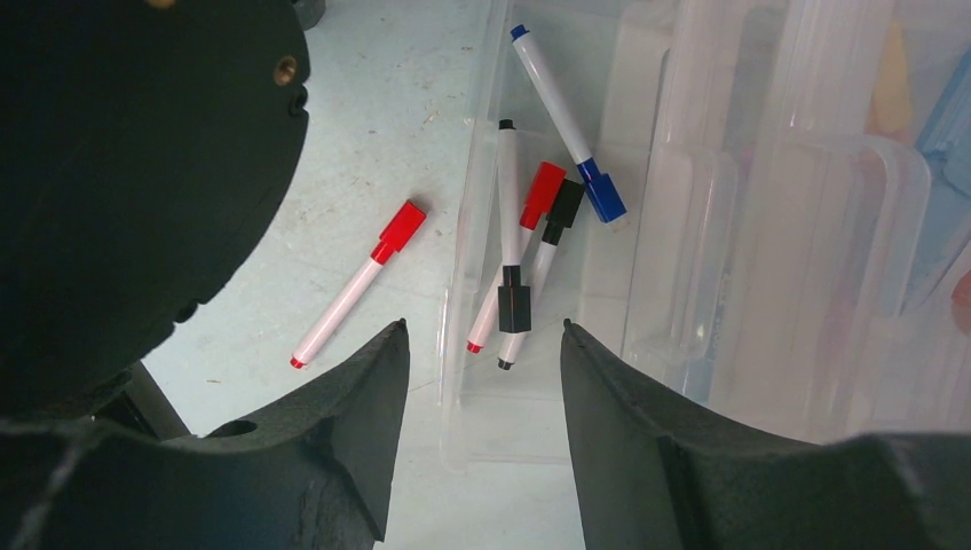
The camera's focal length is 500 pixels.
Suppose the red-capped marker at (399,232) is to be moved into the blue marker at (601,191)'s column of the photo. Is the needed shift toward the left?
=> No
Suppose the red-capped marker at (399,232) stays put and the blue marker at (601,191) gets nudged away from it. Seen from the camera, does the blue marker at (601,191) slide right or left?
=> Right
